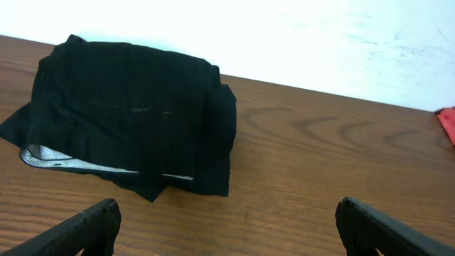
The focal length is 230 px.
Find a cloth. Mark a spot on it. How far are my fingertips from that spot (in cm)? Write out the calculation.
Where the fingertips would meet: pixel (227, 210), depth ≈ 9.5 cm
Cloth: pixel (136, 107), depth ≈ 36.4 cm
Ahead = object depth - fingertip depth = 36.4 - 9.5 = 26.9 cm
Right of the fingertips ≈ -14.7 cm
Down from the fingertips ≈ -6.8 cm
Total distance = √(ahead² + right² + down²) = √(26.9² + (-14.7)² + (-6.8)²) = 31.4 cm
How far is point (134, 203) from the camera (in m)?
0.324
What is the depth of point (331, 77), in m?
0.485
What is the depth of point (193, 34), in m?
0.412
